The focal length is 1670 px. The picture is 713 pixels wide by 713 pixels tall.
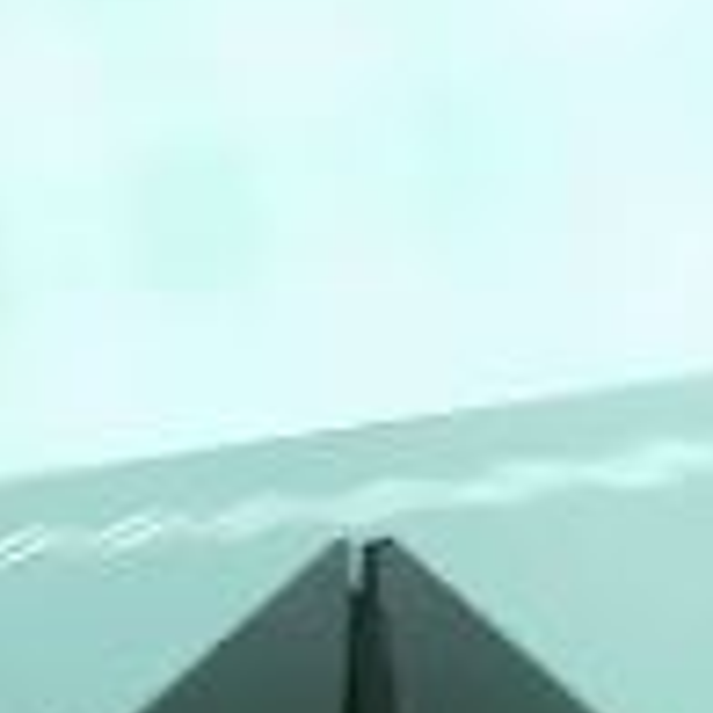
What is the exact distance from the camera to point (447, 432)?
0.42 meters

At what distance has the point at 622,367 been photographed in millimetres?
400

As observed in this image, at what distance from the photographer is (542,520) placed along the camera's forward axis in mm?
409

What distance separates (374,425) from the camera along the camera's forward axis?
1.389ft

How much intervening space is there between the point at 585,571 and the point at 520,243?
81 mm

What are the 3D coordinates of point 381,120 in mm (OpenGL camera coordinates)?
(6, 59, -416)

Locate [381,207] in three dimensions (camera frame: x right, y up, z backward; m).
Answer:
(0.006, 0.038, -0.419)

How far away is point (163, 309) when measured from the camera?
0.44 metres

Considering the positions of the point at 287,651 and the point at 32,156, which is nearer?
the point at 287,651

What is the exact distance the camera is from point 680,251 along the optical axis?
39.3cm

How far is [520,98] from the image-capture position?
1.323 ft

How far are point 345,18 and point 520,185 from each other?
2.45 inches

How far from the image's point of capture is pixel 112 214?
44.5cm

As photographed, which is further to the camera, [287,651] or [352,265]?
[352,265]

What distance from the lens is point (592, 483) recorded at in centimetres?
40.4

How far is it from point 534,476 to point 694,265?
0.212 feet

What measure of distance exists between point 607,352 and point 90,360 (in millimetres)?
141

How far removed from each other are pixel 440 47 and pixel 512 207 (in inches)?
1.73

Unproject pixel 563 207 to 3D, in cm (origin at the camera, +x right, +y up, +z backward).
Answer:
(5.0, 3.6, -40.2)

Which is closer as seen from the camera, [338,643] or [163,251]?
[338,643]

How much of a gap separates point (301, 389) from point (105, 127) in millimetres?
89
